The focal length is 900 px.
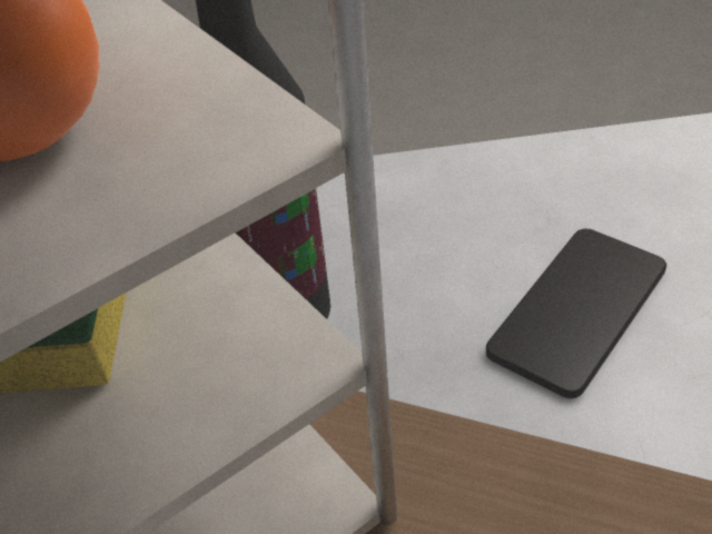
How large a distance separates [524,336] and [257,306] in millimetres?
234

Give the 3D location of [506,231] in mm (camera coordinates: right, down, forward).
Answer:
(122, -28, 723)

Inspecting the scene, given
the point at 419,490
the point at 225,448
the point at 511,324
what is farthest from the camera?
the point at 511,324

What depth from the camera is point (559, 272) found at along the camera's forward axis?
26.65 inches

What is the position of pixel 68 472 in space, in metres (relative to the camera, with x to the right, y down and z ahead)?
(-0.133, 0.095, 0.413)

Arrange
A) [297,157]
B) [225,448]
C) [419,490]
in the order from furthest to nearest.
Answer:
1. [419,490]
2. [225,448]
3. [297,157]

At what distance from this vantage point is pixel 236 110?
36.8cm

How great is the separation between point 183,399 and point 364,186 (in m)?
0.155

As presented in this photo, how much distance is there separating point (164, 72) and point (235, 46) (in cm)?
11.8

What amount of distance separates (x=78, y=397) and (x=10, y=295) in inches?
6.07

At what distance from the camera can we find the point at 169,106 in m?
0.373

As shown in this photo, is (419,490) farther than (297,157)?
Yes

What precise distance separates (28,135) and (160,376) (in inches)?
6.41

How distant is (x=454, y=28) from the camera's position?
2.560 meters

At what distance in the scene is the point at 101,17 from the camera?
16.91 inches

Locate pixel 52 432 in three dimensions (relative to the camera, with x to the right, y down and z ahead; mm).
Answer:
(-146, 79, 430)

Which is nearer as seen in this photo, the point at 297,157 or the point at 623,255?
the point at 297,157

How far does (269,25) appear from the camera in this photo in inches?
104.01

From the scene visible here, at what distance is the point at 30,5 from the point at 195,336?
0.669 ft

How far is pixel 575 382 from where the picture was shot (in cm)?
60.4

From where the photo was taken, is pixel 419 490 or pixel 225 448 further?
pixel 419 490

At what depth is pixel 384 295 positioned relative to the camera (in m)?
0.683

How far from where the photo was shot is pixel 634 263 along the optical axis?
678 mm
